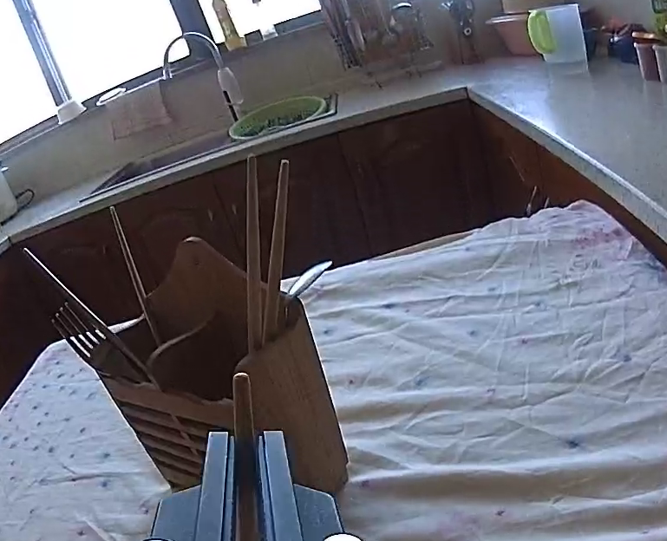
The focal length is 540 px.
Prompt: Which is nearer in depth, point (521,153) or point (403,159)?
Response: Point (521,153) is in front.

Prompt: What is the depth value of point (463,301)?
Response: 51.8 centimetres from the camera.

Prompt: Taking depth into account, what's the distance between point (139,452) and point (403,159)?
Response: Around 107.8 centimetres.

